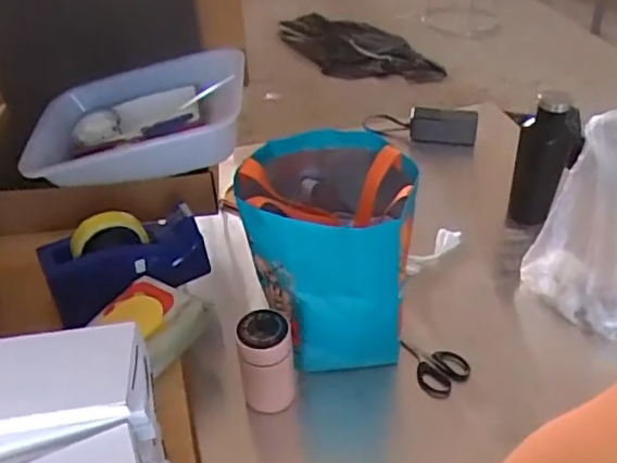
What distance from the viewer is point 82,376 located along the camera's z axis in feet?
1.73

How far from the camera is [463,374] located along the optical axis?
0.80 meters

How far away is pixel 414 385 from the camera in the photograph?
31.90 inches

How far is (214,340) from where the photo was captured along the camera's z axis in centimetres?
97.4

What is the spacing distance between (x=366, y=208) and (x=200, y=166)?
26.8 cm

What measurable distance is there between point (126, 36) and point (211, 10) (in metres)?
0.33

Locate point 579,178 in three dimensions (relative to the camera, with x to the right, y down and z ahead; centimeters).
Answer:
(37.1, -7.2, 81.9)

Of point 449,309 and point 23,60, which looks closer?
point 449,309

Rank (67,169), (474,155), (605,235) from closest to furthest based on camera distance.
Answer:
(605,235) → (67,169) → (474,155)

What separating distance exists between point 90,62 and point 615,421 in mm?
1340

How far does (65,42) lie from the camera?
1.34 meters

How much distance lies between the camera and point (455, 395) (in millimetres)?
814

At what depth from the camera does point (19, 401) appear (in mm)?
507

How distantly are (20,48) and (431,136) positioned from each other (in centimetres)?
94.4

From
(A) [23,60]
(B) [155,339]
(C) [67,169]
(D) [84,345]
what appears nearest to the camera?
(D) [84,345]

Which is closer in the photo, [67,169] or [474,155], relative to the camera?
[67,169]

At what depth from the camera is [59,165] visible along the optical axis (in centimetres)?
90.2

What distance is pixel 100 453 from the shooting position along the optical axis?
0.48m

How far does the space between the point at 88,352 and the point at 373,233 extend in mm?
308

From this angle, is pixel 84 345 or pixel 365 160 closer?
pixel 84 345

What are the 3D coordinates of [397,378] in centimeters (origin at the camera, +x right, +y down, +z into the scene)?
(11.9, 19.8, 81.2)

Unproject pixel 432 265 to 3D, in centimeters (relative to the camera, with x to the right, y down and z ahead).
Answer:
(19.9, 5.5, 96.1)

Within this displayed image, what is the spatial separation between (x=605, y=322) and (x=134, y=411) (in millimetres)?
620
